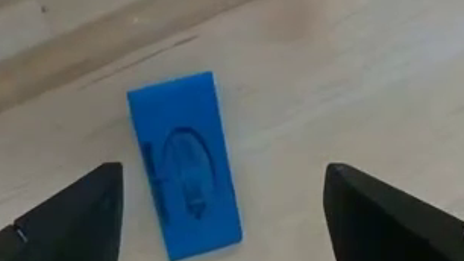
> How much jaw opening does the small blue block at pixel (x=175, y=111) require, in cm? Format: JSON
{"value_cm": 1.9}
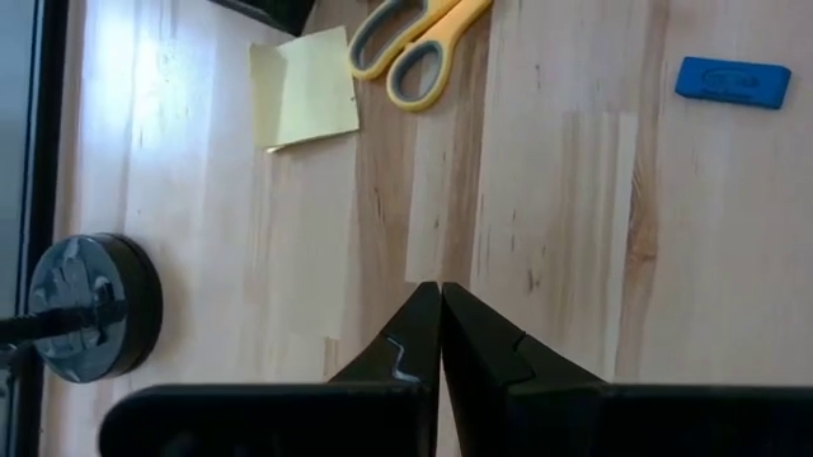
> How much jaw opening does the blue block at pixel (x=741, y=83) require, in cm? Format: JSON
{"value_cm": 2.0}
